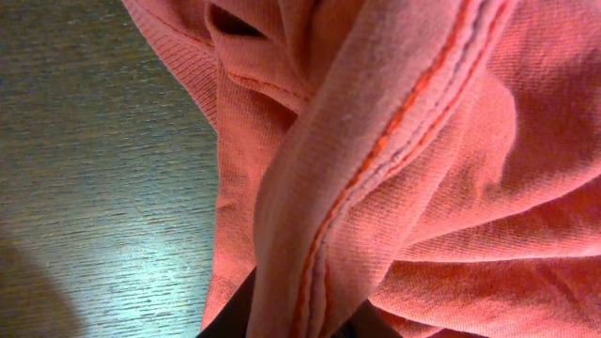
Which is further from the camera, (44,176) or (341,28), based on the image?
(44,176)

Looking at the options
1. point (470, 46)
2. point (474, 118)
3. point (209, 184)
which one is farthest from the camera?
point (209, 184)

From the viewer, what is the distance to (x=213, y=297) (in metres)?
0.128

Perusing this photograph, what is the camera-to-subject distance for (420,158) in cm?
7.4

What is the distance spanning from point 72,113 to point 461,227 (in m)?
0.130

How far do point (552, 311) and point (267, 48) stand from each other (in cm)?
13.6

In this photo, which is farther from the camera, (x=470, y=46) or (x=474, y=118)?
(x=474, y=118)

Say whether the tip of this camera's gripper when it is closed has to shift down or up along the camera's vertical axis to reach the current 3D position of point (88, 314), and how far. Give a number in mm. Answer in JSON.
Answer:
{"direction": "down", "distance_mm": 30}

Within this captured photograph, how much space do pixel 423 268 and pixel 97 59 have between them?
12.7cm

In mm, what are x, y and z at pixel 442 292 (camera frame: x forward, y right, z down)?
(110, 51, 45)

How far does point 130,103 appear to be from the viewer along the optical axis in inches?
3.75

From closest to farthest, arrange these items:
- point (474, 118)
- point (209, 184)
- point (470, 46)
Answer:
point (470, 46), point (474, 118), point (209, 184)

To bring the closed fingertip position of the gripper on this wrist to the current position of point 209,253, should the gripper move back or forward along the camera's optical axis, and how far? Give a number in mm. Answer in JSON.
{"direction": "forward", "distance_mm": 25}

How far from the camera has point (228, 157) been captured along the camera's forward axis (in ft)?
0.332

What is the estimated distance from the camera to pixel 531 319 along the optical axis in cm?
11.4

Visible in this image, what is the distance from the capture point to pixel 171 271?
12.3cm

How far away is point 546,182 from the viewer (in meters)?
0.093

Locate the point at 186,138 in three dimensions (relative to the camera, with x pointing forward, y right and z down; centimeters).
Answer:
(10.0, -3.8, -1.0)

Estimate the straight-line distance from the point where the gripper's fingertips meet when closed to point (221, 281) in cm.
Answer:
4.4

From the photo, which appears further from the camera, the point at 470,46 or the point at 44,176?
the point at 44,176

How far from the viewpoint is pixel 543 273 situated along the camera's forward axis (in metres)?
0.111

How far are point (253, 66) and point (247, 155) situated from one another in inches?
1.09

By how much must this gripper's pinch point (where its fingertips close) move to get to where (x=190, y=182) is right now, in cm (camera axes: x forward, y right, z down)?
(1.2, -3.8, -2.9)

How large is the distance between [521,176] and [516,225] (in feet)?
0.062

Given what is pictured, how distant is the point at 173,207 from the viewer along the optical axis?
0.111 metres

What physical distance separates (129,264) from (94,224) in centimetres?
2.1

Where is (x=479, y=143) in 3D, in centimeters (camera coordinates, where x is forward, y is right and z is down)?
(8.8, 5.2, -0.8)
